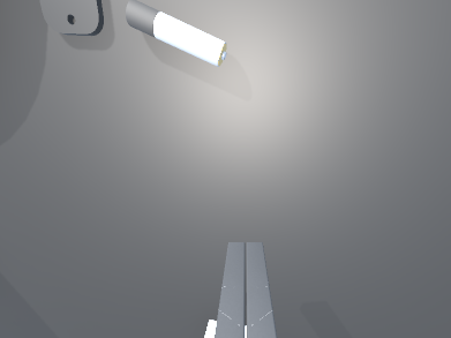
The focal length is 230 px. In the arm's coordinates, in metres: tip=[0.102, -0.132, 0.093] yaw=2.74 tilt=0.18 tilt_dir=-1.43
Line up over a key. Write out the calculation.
Key: at (70, 1)
Where the gripper would land: (250, 217)
Error right in the picture ≈ -0.083 m
Error up in the picture ≈ 0.109 m
Picture right, in the arm's axes = (cos(yaw), sin(yaw)) = (cos(2.74), sin(2.74)) = (-0.920, 0.391)
Picture up, in the arm's axes = (-sin(yaw), cos(yaw)) = (-0.391, -0.920)
Move = error right * picture right + error up * picture up = -0.083 * (-0.920, 0.391) + 0.109 * (-0.391, -0.920) = (0.034, -0.133) m
Target = tip + move = (0.102, -0.132) + (0.034, -0.133) = (0.136, -0.265) m
Distance to move = sqrt(0.034^2 + (-0.133)^2) = 0.137 m
Lined up to begin with (within 0.02 m)? 0.137 >= 0.02, so no
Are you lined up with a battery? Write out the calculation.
Battery: at (175, 32)
Where the gripper would land: (250, 217)
Error right in the picture ≈ -0.032 m
Error up in the picture ≈ 0.094 m
Picture right, in the arm's axes = (cos(yaw), sin(yaw)) = (cos(2.74), sin(2.74)) = (-0.920, 0.391)
Picture up, in the arm's axes = (-sin(yaw), cos(yaw)) = (-0.391, -0.920)
Move = error right * picture right + error up * picture up = -0.032 * (-0.920, 0.391) + 0.094 * (-0.391, -0.920) = (-0.007, -0.099) m
Target = tip + move = (0.102, -0.132) + (-0.007, -0.099) = (0.095, -0.231) m
Distance to move = sqrt((-0.007)^2 + (-0.099)^2) = 0.099 m
Lined up (within 0.02 m)? 0.099 >= 0.02, so no
